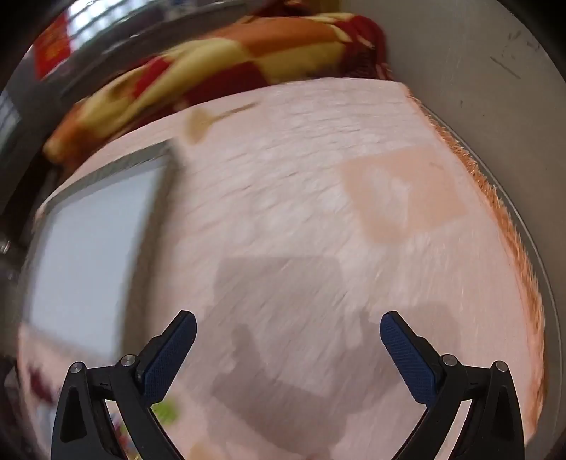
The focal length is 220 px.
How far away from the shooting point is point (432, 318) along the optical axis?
0.122 metres

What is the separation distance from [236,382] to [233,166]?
188 millimetres

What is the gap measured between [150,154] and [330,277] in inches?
8.76

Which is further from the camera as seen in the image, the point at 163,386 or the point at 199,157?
the point at 199,157

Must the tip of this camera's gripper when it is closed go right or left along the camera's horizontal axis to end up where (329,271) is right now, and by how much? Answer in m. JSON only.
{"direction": "right", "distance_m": 0.029}

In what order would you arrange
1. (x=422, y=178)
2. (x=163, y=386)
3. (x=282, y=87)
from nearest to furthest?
(x=163, y=386) → (x=422, y=178) → (x=282, y=87)

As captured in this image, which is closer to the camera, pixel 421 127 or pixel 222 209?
pixel 222 209

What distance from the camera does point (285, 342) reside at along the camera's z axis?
128 millimetres

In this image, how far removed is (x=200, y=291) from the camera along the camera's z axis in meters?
0.147

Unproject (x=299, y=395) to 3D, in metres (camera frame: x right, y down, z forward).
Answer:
(0.009, 0.089, 0.112)

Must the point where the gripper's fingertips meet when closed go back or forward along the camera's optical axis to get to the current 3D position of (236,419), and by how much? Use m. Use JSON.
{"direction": "back", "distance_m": 0.023}

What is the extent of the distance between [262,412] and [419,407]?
0.343 ft

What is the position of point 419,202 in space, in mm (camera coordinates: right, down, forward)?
(119, -42, 164)

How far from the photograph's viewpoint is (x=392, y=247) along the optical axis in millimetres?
149

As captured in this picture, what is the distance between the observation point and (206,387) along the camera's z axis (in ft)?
0.382

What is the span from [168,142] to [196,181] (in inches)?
2.14

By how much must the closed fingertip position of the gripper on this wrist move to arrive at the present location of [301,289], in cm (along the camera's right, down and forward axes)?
(1.0, -1.1, 1.3)

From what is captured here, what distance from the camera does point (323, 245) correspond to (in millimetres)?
154

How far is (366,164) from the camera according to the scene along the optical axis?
18.7 centimetres

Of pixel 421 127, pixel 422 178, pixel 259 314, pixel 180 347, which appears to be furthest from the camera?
pixel 421 127

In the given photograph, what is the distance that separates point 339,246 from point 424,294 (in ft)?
0.241

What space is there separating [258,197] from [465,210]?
0.655 ft

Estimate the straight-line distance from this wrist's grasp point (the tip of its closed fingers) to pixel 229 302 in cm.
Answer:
4.1

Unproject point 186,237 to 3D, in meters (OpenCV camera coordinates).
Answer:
(-0.082, -0.011, 0.169)

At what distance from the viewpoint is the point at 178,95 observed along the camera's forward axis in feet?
0.768

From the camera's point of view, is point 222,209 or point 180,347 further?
point 222,209

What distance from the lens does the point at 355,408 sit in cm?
10.4
